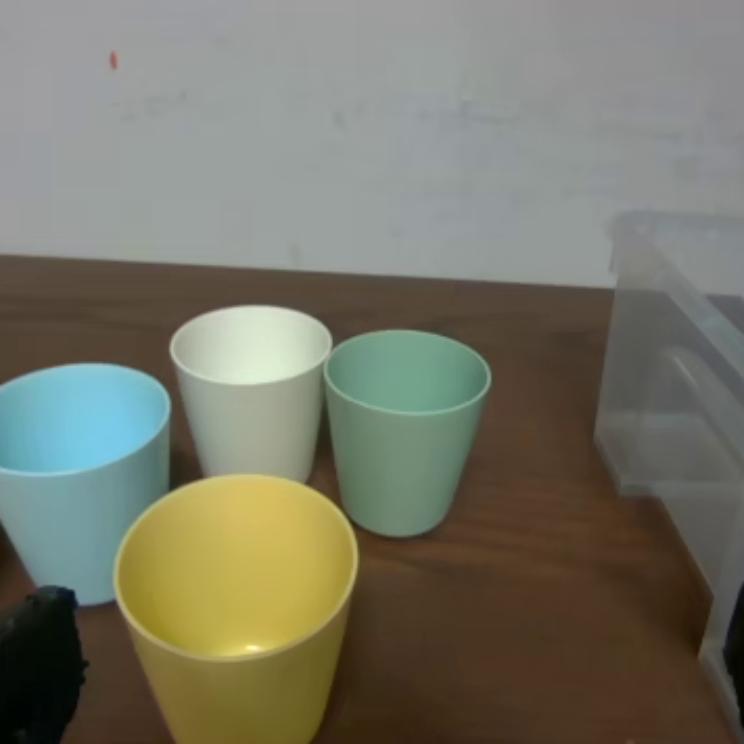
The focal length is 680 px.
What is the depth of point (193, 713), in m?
0.201
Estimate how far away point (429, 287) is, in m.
0.601
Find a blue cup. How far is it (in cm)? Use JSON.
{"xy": [67, 427], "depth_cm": 30.1}
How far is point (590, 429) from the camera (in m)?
0.432
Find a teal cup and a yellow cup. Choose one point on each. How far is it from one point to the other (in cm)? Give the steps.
Teal cup: at (408, 377), depth ~ 35.3 cm
Yellow cup: at (235, 571), depth ~ 25.8 cm
Difference across the image ~ 10.1 cm
Depth difference = 35.3 - 25.8 = 9.5 cm
Distance = sqrt(difference across the image**2 + depth difference**2) = sqrt(10.1**2 + 9.5**2) = 13.9 cm
